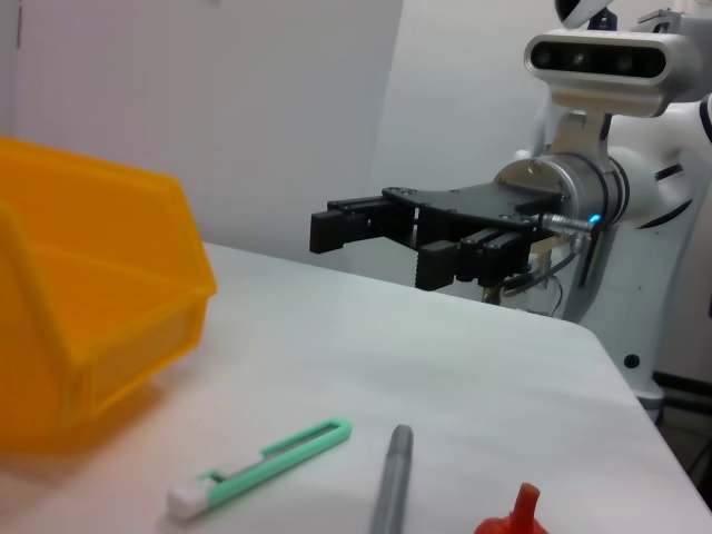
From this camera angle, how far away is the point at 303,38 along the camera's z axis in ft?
2.349

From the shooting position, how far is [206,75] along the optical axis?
2.388 feet

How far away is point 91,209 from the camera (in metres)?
0.408

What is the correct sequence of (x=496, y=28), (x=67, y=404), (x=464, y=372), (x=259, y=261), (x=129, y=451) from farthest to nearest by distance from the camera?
(x=496, y=28), (x=259, y=261), (x=464, y=372), (x=129, y=451), (x=67, y=404)

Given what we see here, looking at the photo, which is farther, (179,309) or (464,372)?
(464,372)

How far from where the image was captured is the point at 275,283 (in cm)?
64.2

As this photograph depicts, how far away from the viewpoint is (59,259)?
416 mm

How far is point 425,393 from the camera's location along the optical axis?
46.4 cm

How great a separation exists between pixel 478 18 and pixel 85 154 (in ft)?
5.795

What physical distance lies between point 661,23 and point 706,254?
812 mm

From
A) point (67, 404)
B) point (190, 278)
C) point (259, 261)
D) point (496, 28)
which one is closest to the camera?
point (67, 404)

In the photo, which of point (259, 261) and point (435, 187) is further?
point (435, 187)

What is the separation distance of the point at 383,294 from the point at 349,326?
113 millimetres

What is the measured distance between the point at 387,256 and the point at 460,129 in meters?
0.500

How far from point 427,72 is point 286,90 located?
1625mm

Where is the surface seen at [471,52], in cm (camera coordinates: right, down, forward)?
(40.2, -71.1, 223.6)

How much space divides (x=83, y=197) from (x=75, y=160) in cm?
2.3

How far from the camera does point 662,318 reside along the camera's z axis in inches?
76.79

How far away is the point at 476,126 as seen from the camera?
229.0 cm

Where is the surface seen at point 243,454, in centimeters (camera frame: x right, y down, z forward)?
(-5.4, 9.6, 35.2)

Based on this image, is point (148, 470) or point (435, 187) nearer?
point (148, 470)

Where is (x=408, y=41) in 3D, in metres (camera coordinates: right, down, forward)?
(0.197, -0.747, 2.231)

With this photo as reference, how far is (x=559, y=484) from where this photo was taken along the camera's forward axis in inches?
14.98
